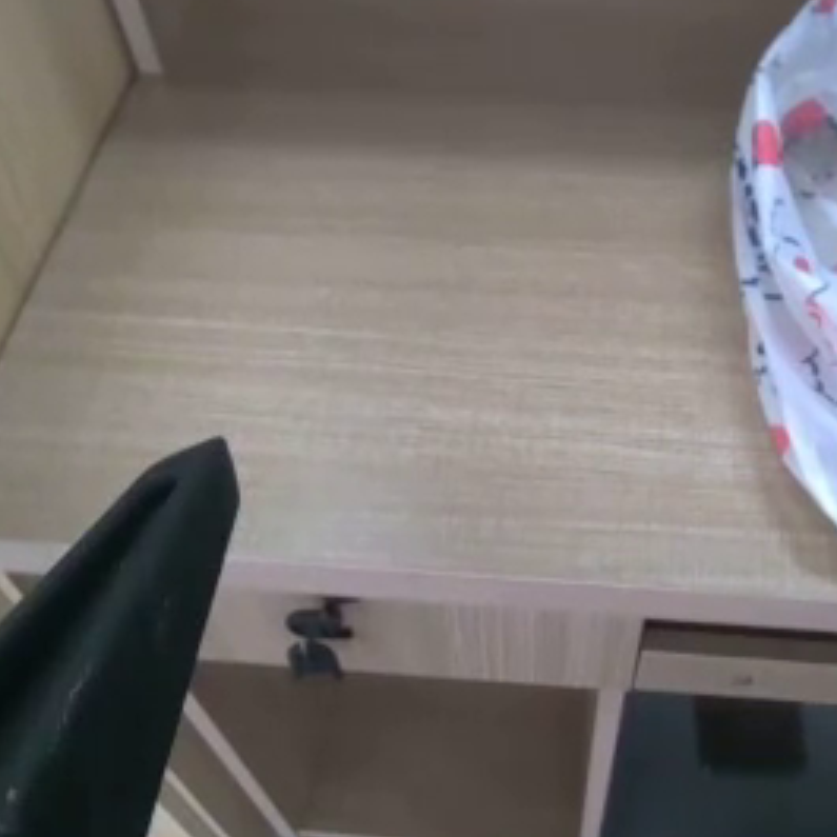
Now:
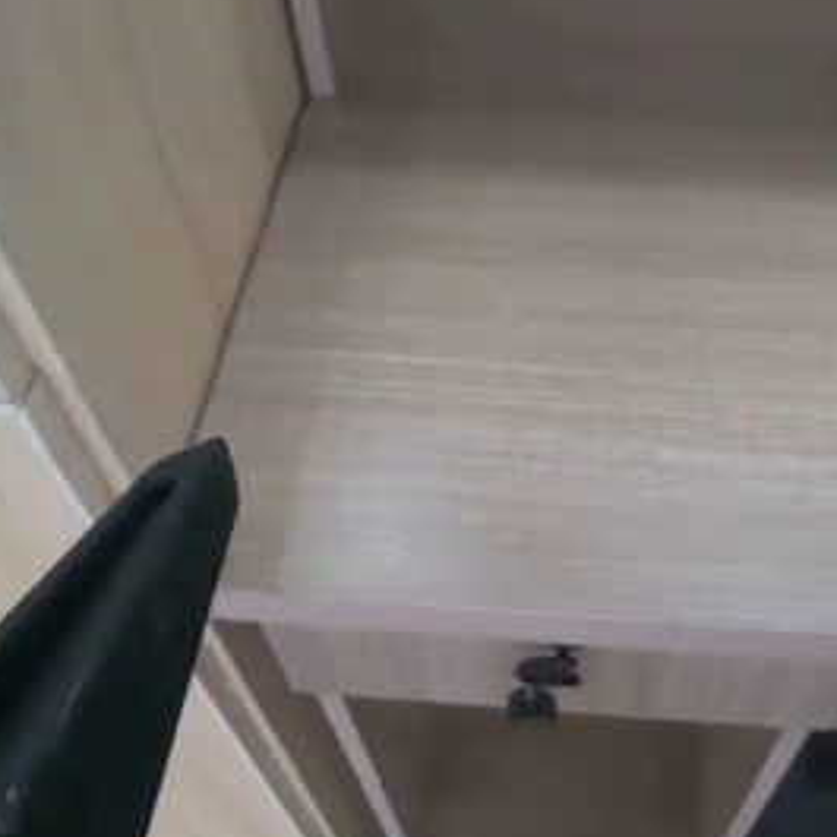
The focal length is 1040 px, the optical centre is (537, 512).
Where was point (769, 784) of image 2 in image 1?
[606, 752]
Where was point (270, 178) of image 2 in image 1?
[84, 151]
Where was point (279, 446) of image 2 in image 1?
[62, 406]
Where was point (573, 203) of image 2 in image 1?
[379, 176]
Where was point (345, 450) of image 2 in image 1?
[123, 408]
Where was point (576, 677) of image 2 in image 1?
[348, 630]
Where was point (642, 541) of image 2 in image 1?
[399, 494]
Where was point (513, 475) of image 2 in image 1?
[283, 432]
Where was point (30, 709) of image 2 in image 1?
on the gripper
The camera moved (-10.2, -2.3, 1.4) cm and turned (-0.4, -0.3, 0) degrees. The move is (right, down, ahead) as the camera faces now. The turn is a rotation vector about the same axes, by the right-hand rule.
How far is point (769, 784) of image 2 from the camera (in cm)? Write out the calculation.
Match in image 1: (606, 752)
Lens distortion: small
Corrected for the turn = (606, 752) rotated by (0.4, 0.3, 0) degrees = (611, 744)
Shift in x = 611 - 769 = -158 px
Pixels from centre = 611 - 537 = 74 px
Depth = (focal length * move right - pixels from centre * move ahead) / shift = (1040 * (-10.2) - 74 * 1.4) / (-158) = (-10608 - 103.6) / (-158) = -10711.6 / (-158) = 67.8 cm
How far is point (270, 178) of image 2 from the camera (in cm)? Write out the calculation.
Match in image 1: (84, 151)
Lens distortion: small
Corrected for the turn = (84, 151) rotated by (0.4, 0.3, 0) degrees = (89, 144)
Shift in x = 89 - 270 = -181 px
Pixels from centre = 89 - 537 = -448 px
Depth = (focal length * move right - pixels from centre * move ahead) / shift = (1040 * (-10.2) - (-448) * 1.4) / (-181) = (-10608 - (-627.2)) / (-181) = -9980.8 / (-181) = 55.1 cm
